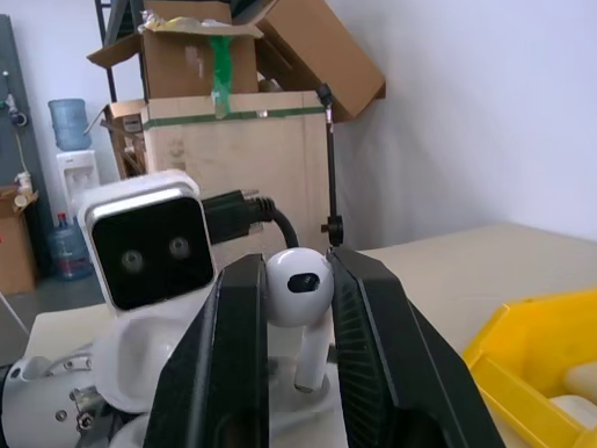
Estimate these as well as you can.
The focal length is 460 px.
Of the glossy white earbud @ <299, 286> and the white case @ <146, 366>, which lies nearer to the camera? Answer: the glossy white earbud
